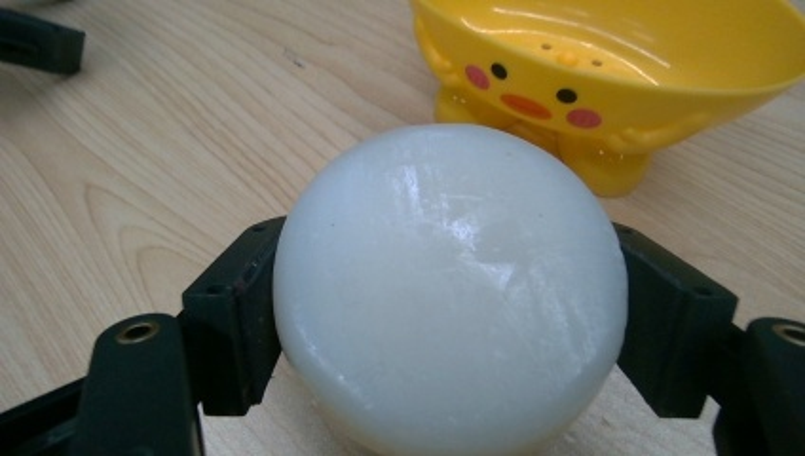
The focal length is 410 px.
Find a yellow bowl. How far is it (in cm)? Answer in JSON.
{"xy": [616, 78], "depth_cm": 10.8}
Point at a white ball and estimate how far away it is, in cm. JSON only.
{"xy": [447, 285], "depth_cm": 6.8}
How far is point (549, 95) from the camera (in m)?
0.120
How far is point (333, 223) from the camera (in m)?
0.074
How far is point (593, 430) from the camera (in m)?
0.118
